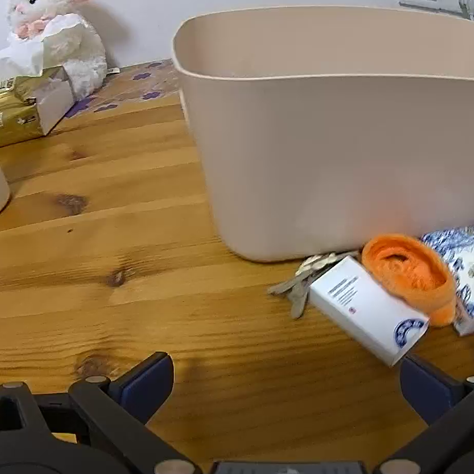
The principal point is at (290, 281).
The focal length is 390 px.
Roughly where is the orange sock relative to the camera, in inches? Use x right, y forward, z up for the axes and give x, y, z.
(2.6, 8.3, -0.1)

